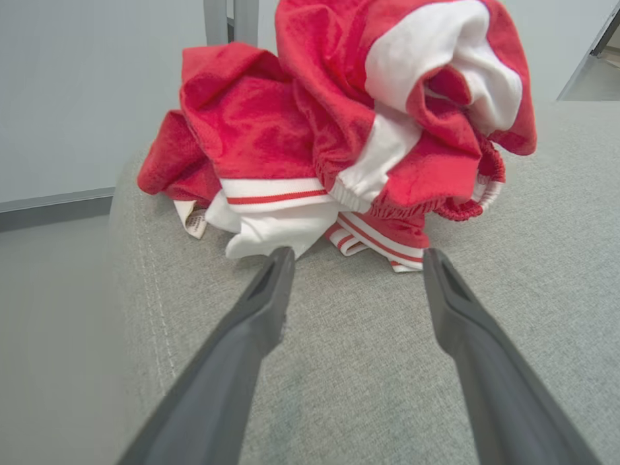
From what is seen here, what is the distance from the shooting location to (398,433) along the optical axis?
0.478 feet

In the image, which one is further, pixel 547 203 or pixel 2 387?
pixel 2 387

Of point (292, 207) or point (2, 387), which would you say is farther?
point (2, 387)

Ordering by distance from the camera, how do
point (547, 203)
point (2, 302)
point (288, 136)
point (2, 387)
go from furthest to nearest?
point (2, 302) → point (2, 387) → point (547, 203) → point (288, 136)

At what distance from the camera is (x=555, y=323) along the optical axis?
185 millimetres

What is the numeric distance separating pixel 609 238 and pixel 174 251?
1.149 ft

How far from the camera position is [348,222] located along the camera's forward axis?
0.199 metres

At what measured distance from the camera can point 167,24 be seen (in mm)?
483

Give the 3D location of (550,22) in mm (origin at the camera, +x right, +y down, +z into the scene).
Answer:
(585, -516, 708)

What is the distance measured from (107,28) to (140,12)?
4.9 cm

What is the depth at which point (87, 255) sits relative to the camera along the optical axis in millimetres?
611

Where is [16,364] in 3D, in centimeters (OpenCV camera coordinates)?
(-40.4, 18.2, 47.4)

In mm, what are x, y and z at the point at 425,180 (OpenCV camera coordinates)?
(54, -24, 145)

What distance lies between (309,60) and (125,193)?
8.35 inches

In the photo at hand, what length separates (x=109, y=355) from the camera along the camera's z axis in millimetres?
497

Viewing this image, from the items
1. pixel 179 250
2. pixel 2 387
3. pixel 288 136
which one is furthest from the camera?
pixel 2 387

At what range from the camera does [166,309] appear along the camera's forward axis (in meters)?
0.204

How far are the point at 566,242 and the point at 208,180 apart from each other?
0.276 m

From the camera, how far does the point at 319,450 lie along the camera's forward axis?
0.144 m

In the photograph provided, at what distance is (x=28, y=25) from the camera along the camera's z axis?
1.405 ft

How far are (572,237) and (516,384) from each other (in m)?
0.259

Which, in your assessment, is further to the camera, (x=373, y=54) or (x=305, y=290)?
(x=305, y=290)

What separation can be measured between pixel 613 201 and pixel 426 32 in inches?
12.70
